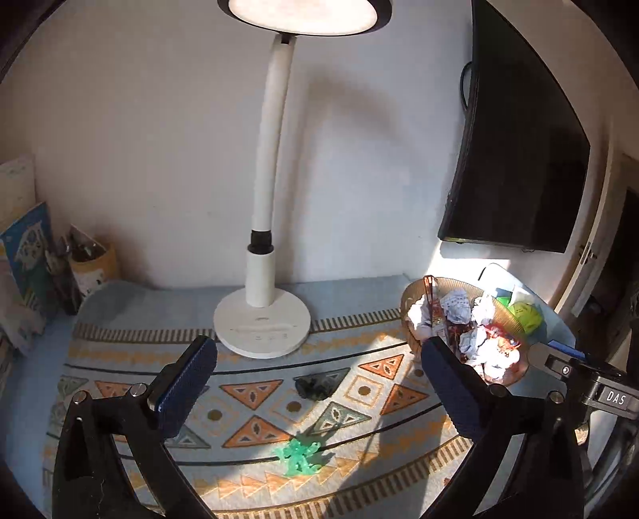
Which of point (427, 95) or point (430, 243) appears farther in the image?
point (430, 243)

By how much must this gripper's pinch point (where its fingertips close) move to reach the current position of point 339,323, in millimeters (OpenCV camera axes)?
(39, 64, 286)

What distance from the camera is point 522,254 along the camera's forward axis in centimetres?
71.6

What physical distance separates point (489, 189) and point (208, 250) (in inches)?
21.09

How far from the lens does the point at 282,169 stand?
1.212ft

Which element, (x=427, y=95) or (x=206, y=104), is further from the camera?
(x=427, y=95)

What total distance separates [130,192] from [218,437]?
38.6cm

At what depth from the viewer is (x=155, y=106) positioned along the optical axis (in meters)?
0.252

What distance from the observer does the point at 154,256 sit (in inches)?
14.83

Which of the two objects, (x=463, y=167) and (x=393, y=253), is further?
(x=393, y=253)

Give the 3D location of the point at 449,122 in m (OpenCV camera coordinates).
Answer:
(0.271, -0.295, 0.384)

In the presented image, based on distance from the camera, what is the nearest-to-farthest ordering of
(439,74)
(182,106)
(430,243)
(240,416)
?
(240,416)
(182,106)
(439,74)
(430,243)

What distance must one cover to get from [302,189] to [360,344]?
27.3cm

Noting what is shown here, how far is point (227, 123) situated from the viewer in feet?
1.000

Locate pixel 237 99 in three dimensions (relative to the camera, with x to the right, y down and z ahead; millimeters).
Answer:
(-117, -248, 288)

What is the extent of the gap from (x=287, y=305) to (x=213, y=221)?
189 millimetres

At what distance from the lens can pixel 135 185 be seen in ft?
1.001

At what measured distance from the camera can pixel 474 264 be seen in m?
0.633

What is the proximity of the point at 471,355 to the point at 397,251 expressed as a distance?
29.0cm

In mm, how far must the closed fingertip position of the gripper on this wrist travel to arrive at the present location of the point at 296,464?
198

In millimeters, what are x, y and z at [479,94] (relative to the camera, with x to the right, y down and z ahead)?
(268, -285, 262)

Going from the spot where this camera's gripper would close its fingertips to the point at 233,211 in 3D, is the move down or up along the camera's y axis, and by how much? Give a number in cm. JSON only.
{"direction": "up", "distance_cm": 12.6}

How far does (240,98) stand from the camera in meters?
0.289

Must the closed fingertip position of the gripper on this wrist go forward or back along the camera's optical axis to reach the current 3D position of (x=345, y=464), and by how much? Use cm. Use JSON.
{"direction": "forward", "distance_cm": 7.9}

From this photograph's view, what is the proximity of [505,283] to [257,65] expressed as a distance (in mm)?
745

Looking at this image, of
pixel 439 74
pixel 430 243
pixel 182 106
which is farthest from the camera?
pixel 430 243

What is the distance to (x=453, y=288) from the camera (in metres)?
0.447
